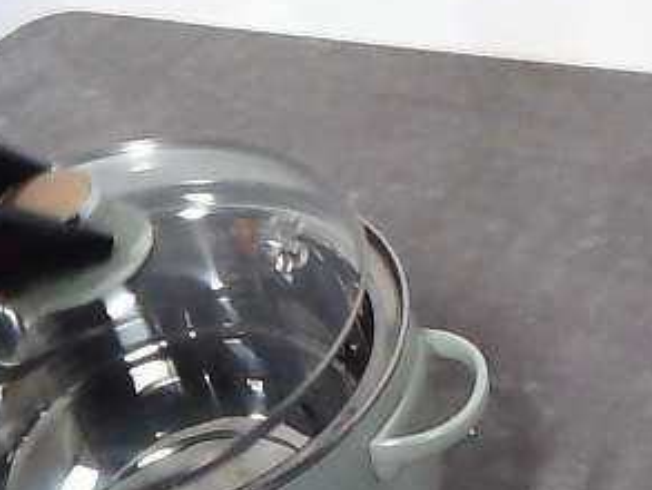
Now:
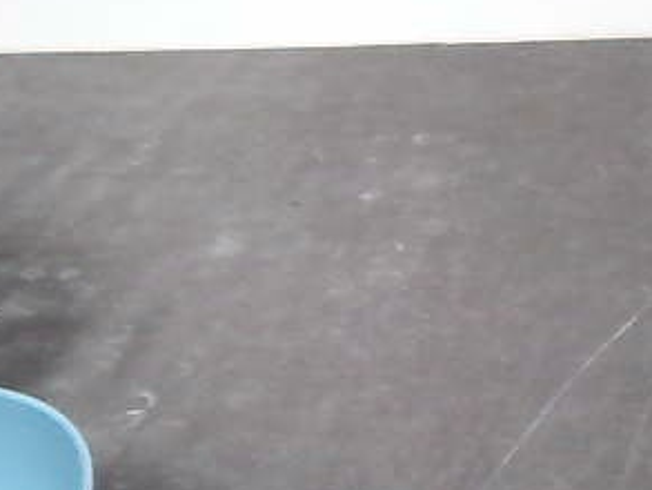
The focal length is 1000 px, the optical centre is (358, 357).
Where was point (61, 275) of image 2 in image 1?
[526, 388]
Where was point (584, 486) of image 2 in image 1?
out of view
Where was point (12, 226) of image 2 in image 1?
[482, 314]
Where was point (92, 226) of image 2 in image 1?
[549, 327]
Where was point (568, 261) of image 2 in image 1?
out of view
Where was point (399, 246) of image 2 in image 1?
out of view
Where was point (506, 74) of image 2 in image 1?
out of view
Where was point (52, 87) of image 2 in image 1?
[506, 117]
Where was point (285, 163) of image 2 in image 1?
out of view
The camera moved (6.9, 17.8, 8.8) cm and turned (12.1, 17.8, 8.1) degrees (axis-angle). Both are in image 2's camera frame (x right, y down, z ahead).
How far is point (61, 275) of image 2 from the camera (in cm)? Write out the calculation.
In image 1: (526, 388)
Lens distortion: small
With the camera's turn undone = (526, 388) rotated by (-12.1, -17.8, -8.1) degrees = (231, 602)
Parallax in y = 602 - 275 = 327 px
Pixels from centre = 602 - 357 = 245 px
Depth = (focal length * move down - pixels from centre * move ahead) / parallax = (1000 * 17.8 - 245 * 8.8) / 327 = (17800 - 2156) / 327 = 15644 / 327 = 47.8 cm
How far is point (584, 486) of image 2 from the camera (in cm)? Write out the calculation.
In image 1: out of view, so can't triangulate
Depth by eye ≈ 32.7 cm
